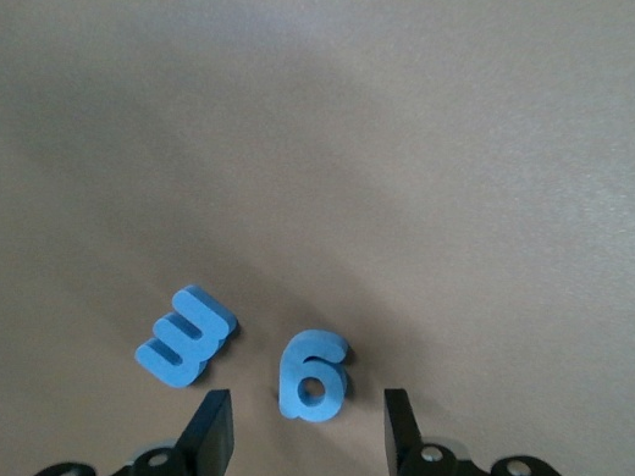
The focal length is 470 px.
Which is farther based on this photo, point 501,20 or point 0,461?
point 0,461

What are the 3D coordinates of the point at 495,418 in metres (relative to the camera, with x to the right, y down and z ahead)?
(0.065, 0.065, 0.168)

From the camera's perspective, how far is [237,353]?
182mm

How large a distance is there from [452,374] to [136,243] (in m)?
0.13

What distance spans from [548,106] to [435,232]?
0.176 ft

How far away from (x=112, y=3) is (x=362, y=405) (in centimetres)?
17.0

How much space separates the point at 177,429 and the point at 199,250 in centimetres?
7.6

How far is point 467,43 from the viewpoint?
0.15 m

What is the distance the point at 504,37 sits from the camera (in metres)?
0.14

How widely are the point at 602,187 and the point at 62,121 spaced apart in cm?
19.0

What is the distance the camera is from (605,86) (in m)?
0.14

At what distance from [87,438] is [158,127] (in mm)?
135

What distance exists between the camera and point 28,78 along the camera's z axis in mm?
177

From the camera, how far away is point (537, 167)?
5.90 inches

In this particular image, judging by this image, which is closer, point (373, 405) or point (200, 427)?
point (200, 427)

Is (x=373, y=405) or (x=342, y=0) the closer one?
(x=342, y=0)

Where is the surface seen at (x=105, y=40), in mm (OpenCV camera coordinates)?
(-75, -70, 169)

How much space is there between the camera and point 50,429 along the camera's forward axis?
0.20m

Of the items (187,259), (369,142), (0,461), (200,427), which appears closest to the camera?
(200,427)

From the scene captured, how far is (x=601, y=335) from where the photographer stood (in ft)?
0.51

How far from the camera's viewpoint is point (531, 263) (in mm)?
156

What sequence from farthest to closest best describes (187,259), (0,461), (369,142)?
(0,461) > (187,259) > (369,142)

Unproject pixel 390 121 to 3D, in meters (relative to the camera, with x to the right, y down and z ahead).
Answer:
(0.024, -0.039, 0.156)
